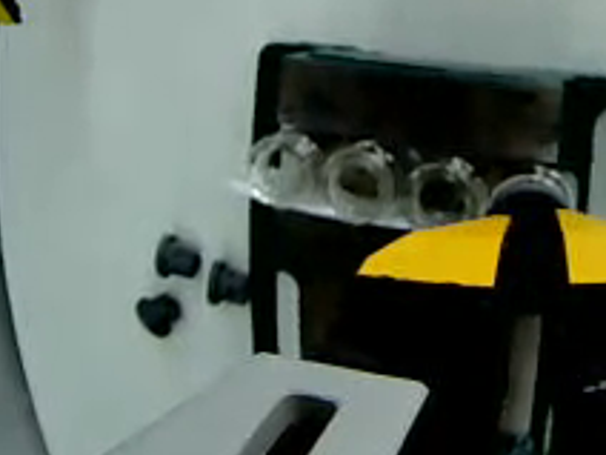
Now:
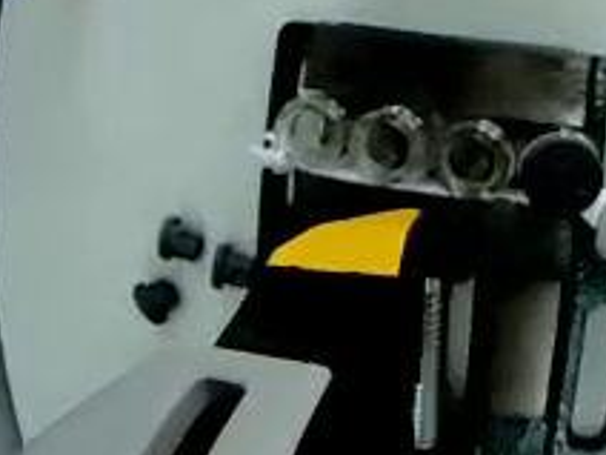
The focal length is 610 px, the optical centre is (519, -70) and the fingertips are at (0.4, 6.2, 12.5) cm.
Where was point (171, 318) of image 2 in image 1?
[174, 331]
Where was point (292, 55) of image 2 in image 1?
[271, 84]
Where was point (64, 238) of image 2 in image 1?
[69, 256]
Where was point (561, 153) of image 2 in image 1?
[527, 199]
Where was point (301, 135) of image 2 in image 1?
[280, 169]
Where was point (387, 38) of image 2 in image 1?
[359, 70]
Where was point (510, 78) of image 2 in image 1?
[481, 113]
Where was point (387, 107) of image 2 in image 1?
[357, 143]
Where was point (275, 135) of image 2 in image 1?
[254, 170]
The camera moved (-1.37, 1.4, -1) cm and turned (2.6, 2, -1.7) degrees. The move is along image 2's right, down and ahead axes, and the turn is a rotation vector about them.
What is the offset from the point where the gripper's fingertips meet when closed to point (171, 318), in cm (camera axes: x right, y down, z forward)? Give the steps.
In image 1: (174, 331)
Lens distortion: too large to triangulate
Depth by eye ≈ 18.2 cm
Right of the camera ≈ -14.2 cm
Down from the camera ≈ 15.9 cm
From the fingertips = (right, down, depth) - fingertips = (-14.2, 15.9, 18.2) - (0.4, 6.2, 12.5) = (-14.6, 9.7, 5.7) cm
Between the fingers? no
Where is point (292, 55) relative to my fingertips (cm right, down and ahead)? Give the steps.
In image 1: (271, 84)
Lens distortion: too large to triangulate
Depth by eye ≈ 20.6 cm
Right of the camera ≈ -8.1 cm
Down from the camera ≈ 4.5 cm
From the fingertips = (right, down, depth) - fingertips = (-8.1, 4.5, 20.6) - (0.4, 6.2, 12.5) = (-8.5, -1.7, 8.1) cm
Between the fingers? no
